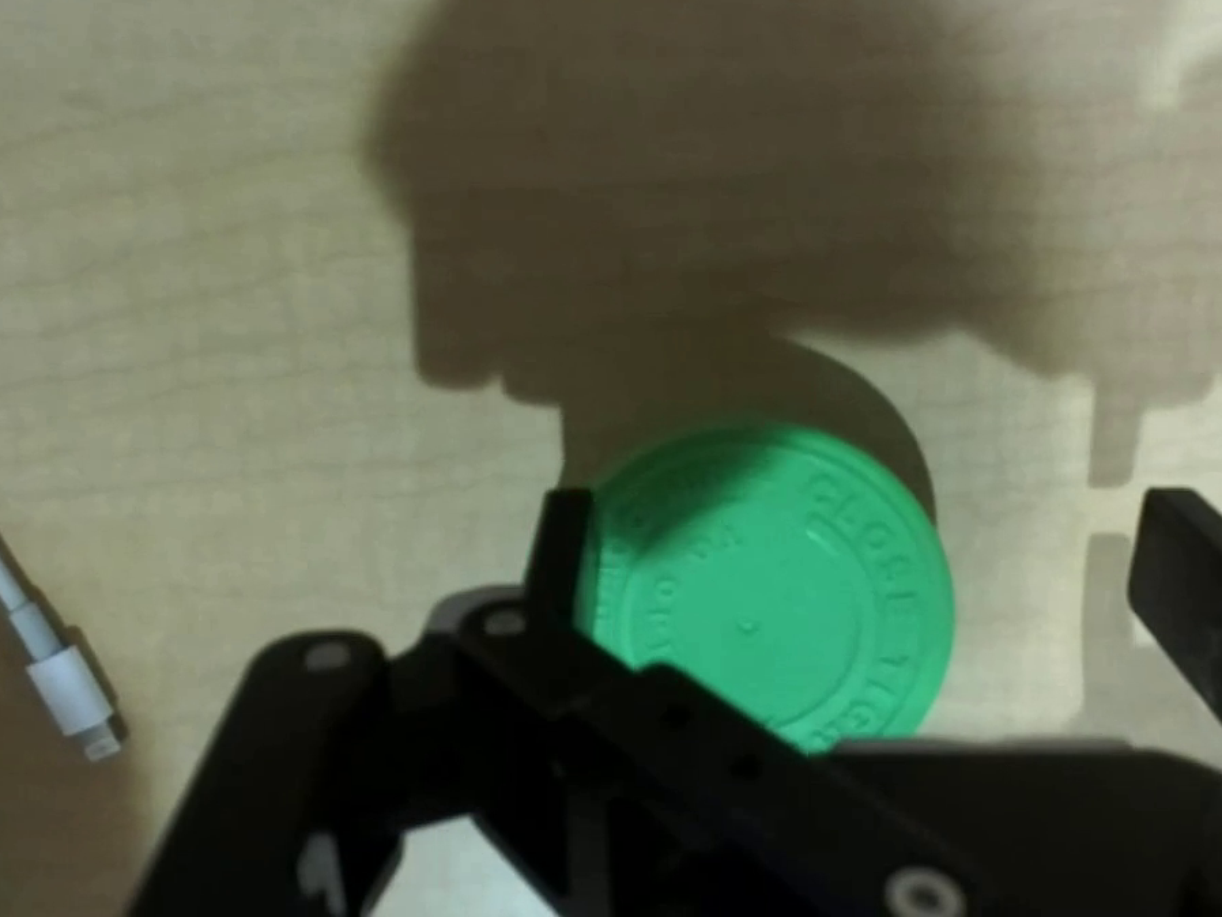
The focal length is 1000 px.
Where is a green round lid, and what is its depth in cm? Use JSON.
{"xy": [765, 581], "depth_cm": 16.7}
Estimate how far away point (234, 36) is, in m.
0.169
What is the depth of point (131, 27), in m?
0.169
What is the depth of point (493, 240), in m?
0.176
